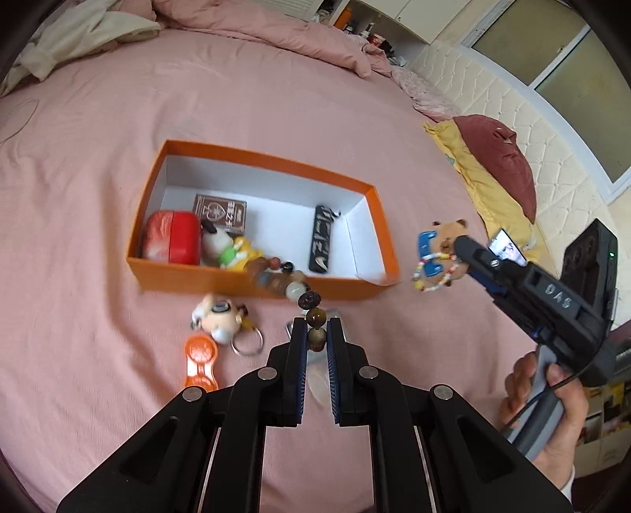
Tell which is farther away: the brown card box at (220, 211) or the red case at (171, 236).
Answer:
The brown card box
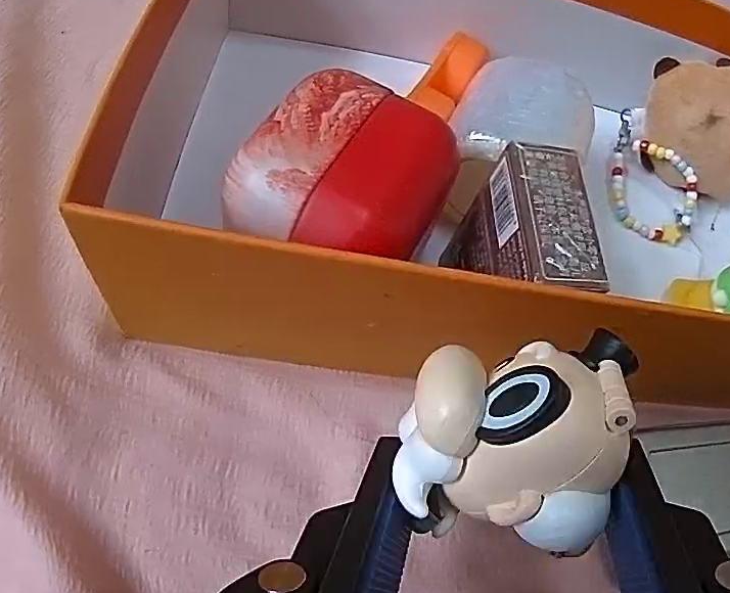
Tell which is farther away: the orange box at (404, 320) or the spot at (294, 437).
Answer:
The spot at (294, 437)
